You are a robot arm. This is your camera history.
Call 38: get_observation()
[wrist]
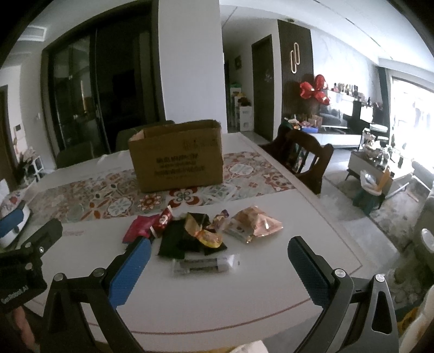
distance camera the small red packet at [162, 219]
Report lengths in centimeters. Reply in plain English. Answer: Its depth is about 30.1 centimeters.
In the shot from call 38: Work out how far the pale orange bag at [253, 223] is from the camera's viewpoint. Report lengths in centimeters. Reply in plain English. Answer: Approximately 27.4 centimeters.
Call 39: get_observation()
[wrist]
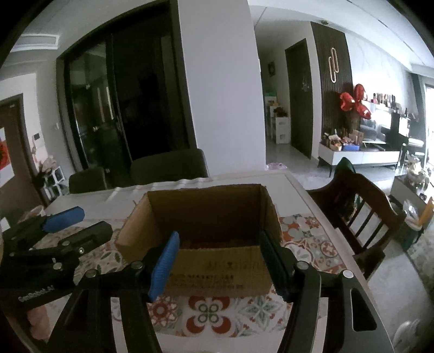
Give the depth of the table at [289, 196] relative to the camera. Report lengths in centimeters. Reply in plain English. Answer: 50.1 centimeters or so.
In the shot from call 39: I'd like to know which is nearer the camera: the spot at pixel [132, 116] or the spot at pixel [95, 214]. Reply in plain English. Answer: The spot at pixel [95, 214], by the look of it.
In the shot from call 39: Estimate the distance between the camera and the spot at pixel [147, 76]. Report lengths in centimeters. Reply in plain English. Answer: The depth is 121.0 centimeters.
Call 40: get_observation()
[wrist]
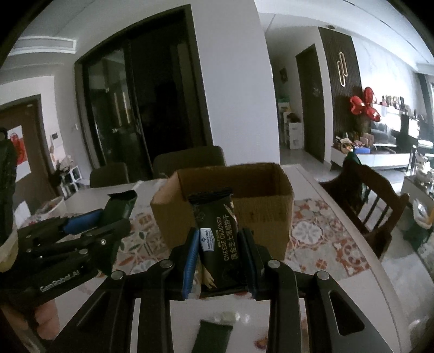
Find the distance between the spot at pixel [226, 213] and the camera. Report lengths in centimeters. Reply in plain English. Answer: The camera is 12.9 centimeters from the spot at pixel [226, 213].
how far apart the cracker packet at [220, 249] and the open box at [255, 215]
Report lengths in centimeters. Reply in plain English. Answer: They're about 13.7 centimeters apart.
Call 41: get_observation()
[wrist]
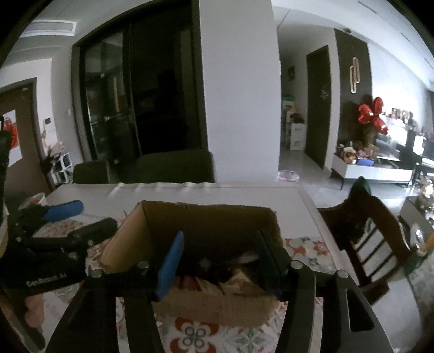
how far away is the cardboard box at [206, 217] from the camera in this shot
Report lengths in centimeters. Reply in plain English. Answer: Maybe 27.2 centimeters.
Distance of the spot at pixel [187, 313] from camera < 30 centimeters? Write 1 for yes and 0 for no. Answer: 1
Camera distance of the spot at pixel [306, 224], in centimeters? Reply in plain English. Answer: Depth: 41.1 centimeters.
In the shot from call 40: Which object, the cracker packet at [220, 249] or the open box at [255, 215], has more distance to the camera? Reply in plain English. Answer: The open box is further away.
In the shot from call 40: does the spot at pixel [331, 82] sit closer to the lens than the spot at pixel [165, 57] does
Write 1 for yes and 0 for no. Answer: 0
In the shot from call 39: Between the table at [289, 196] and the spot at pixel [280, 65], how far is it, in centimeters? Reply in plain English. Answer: That's roughly 368.1 centimeters.
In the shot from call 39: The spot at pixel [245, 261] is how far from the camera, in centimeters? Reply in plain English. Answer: Approximately 18.4 centimeters.
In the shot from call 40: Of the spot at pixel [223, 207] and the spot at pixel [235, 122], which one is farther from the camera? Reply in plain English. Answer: The spot at pixel [235, 122].
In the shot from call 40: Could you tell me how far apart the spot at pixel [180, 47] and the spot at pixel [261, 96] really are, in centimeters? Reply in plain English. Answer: approx 96.2 centimeters
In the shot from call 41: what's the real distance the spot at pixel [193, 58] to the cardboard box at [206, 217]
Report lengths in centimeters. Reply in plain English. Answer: 138.2 centimeters
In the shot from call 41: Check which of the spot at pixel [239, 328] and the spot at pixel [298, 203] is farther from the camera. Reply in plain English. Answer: The spot at pixel [298, 203].
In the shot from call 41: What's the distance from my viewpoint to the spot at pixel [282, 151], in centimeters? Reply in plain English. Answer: It's roughly 321.9 centimeters from the lens.
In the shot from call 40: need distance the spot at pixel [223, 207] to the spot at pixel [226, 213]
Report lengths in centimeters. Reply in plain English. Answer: Approximately 0.6 centimeters.
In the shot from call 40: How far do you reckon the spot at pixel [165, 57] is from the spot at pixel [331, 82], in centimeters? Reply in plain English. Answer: approx 218.2 centimeters
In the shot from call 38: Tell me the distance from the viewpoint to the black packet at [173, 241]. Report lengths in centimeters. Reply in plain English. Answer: It's roughly 28.1 centimeters from the lens.
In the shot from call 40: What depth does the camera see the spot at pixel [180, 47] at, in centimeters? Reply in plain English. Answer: I'd say 119.5 centimeters.
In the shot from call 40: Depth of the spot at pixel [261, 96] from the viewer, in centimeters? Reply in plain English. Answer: The camera is 124.2 centimeters from the spot at pixel [261, 96].
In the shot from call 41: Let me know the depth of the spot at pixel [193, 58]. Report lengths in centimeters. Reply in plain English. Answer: 107.1 centimeters, roughly.
